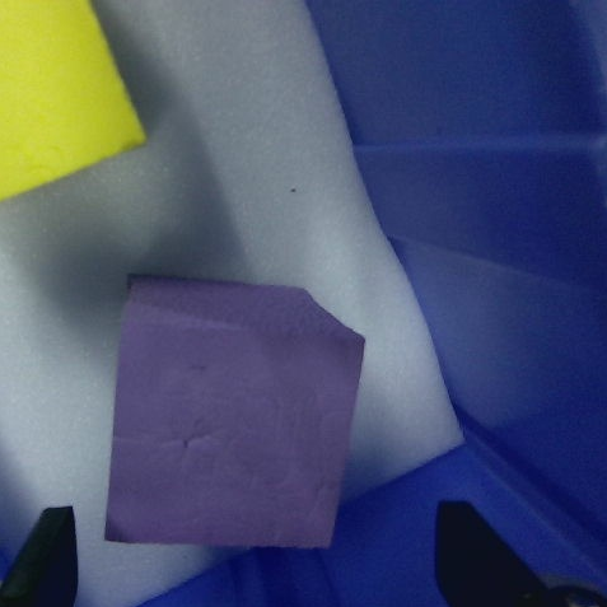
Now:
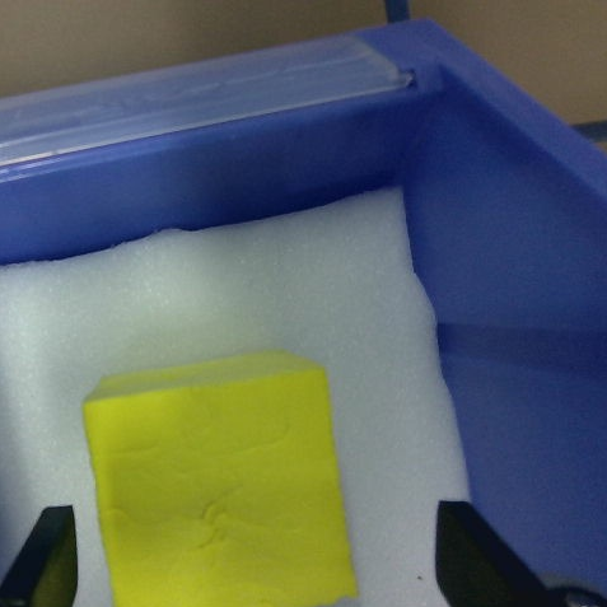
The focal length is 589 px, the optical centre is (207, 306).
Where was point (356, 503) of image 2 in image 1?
[212, 130]
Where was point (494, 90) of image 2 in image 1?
out of view
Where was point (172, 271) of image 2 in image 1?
out of view
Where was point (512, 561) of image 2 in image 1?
on the gripper
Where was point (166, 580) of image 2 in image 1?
out of view
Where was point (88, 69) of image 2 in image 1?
out of view
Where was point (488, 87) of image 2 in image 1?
out of view
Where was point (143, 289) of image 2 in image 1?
out of view
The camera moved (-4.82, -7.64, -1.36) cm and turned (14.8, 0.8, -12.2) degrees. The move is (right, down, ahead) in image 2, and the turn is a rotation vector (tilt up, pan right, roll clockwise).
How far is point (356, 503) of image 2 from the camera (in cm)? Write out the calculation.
Match in image 1: (212, 130)
Lens distortion: small
Corrected for the turn = (212, 130) rotated by (-14.8, -0.8, 12.2) degrees = (224, 290)
Shift in y = 290 - 503 = -213 px
Pixels from centre = 290 - 306 = -16 px
Depth = (focal length * move down - pixels from centre * move ahead) / shift = (589 * (-7.64) - (-16) * (-1.36)) / (-213) = (-4499.96 - 21.76) / (-213) = -4521.72 / (-213) = 21.2 cm
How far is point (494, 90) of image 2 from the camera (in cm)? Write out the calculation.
Match in image 1: out of view, so can't triangulate
Depth by eye ≈ 16.0 cm
